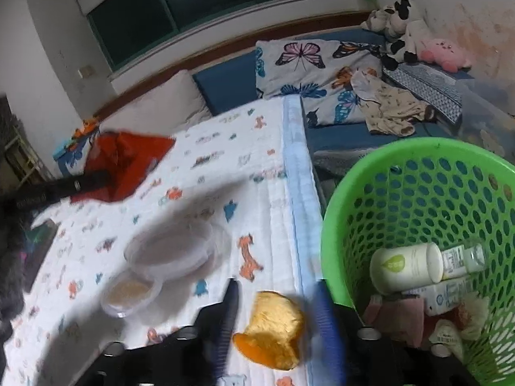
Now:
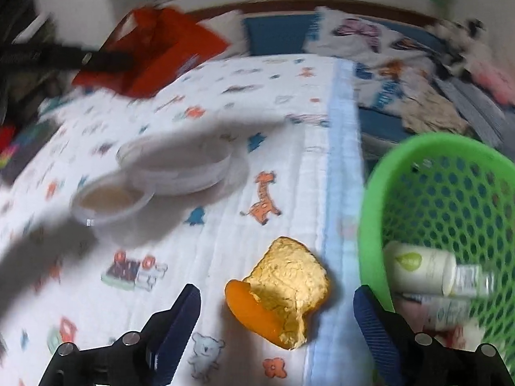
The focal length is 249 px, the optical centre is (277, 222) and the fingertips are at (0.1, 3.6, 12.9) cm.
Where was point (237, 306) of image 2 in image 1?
[245, 351]
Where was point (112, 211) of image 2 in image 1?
[135, 302]
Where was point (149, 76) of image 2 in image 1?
[126, 182]
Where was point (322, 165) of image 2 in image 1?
[287, 216]
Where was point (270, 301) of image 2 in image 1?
[266, 339]
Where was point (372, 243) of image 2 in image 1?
[334, 271]
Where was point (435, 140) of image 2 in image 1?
[380, 155]
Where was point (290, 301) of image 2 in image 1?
[283, 334]
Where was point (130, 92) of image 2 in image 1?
[115, 197]
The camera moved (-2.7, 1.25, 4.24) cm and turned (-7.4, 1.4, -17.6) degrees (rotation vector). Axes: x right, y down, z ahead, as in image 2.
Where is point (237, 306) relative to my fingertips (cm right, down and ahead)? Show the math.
Same point in image 1: (245, 351)
Lens distortion: too large to triangulate
Depth by eye ≈ 11.4 cm
Right of the camera ≈ -1.9 cm
Down from the camera ≈ 4.0 cm
Offset = (right, down, depth) - fingertips = (-1.9, 4.0, 11.4) - (0.1, 3.6, 12.9) = (-2.0, 0.4, -1.5) cm
Would the fingertips close on that exact spot? maybe
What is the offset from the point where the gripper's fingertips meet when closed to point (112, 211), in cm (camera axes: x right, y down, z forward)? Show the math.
Same point in image 1: (135, 302)
Lens distortion: too large to triangulate
Depth by eye ≈ 14.4 cm
Right of the camera ≈ -11.4 cm
Down from the camera ≈ -0.7 cm
Offset = (right, down, depth) - fingertips = (-11.4, -0.7, 14.4) - (0.1, 3.6, 12.9) = (-11.5, -4.3, 1.5) cm
Would the fingertips close on that exact spot? no
